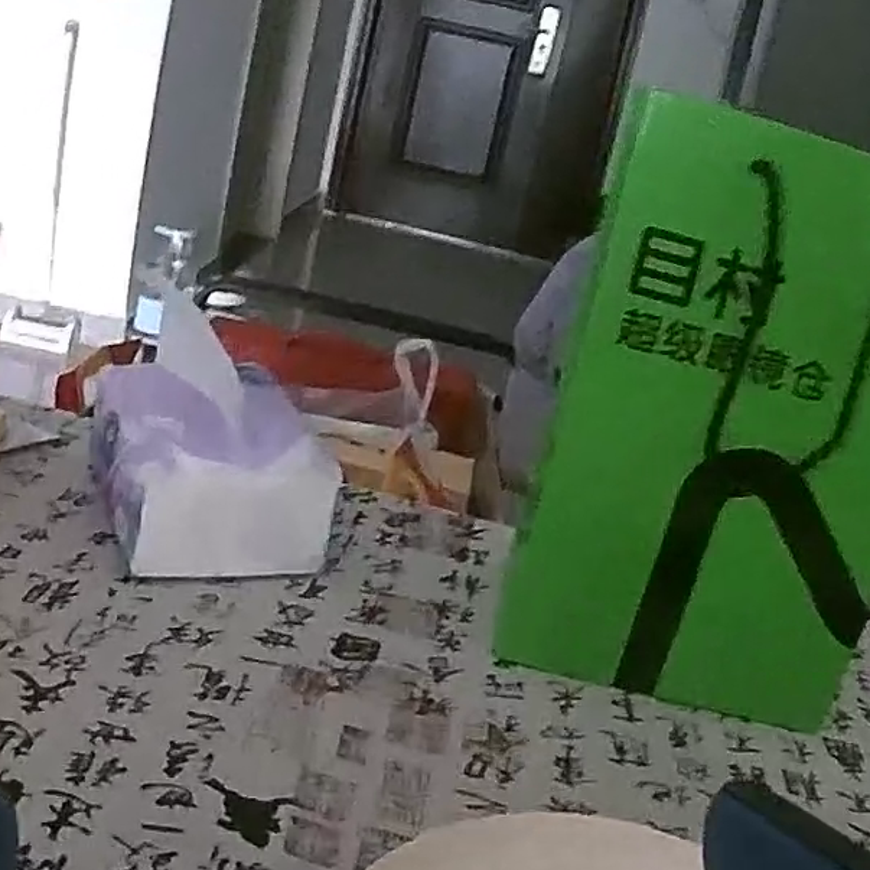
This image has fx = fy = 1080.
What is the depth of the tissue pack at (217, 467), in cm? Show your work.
Actual size ≈ 11.7 cm
Endpoints: (217, 342), (217, 579)
Size in the image = 579 − 342 = 237 px
Distance = focal length × actual size / size in the image = 1080 × 11.7 / 237 = 53.3 cm
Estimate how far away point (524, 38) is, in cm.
446.9
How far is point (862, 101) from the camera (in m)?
2.680
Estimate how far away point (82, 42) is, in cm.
253.8
